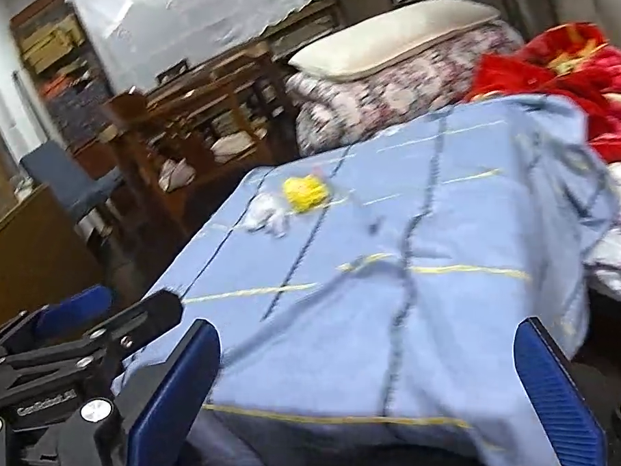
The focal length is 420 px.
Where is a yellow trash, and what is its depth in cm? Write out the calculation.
Location: (305, 194)
Edges: (287, 199), (327, 185)
Size in pixels = √((327 - 287)² + (199 - 185)²) = 42 px
Actual size ≈ 5.7 cm
Depth = focal length × actual size / size in pixels = 420 × 5.7 / 42 = 57.0 cm
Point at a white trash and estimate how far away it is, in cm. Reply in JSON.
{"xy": [268, 217], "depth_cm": 55.4}
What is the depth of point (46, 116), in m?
2.609
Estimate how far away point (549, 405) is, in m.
0.089
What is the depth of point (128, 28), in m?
2.673
